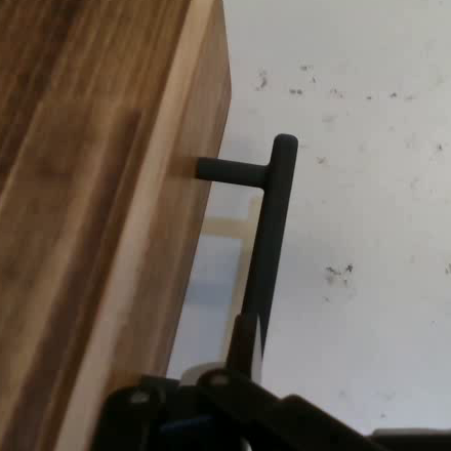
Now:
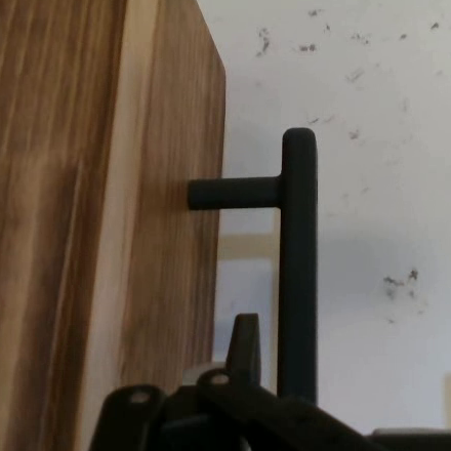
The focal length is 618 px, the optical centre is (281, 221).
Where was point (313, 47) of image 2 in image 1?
[300, 92]
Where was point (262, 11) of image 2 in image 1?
[265, 58]
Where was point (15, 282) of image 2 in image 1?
[86, 177]
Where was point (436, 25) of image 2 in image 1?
[394, 94]
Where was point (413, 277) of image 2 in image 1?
[349, 270]
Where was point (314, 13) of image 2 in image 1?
[304, 68]
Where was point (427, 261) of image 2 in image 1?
[361, 260]
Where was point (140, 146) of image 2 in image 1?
[183, 111]
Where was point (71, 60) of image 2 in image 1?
[146, 44]
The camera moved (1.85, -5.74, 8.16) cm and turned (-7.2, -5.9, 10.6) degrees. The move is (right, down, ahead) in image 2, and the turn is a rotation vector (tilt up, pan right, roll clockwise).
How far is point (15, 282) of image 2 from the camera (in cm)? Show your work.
Match in image 1: (86, 177)
Lens distortion: small
Without the rotation = (86, 177) rotated by (7.2, 5.9, -10.6) degrees = (140, 131)
Shift in y = 131 - 282 = -151 px
Pixels from centre = 131 - 221 = -90 px
Depth = (focal length * move down - pixels from centre * move ahead) / shift = (618 * (-5.74) - (-90) * 8.16) / (-151) = (-3547.32 - (-734.4)) / (-151) = -2812.92 / (-151) = 18.6 cm
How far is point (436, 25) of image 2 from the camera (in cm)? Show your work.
Match in image 1: (394, 94)
Lens distortion: small
Without the rotation = (394, 94) rotated by (7.2, 5.9, -10.6) degrees = (432, -19)
Shift in y = -19 - 25 = -44 px
Pixels from centre = -19 - 221 = -240 px
Depth = (focal length * move down - pixels from centre * move ahead) / shift = (618 * (-5.74) - (-240) * 8.16) / (-44) = (-3547.32 - (-1958.4)) / (-44) = -1588.92 / (-44) = 36.1 cm
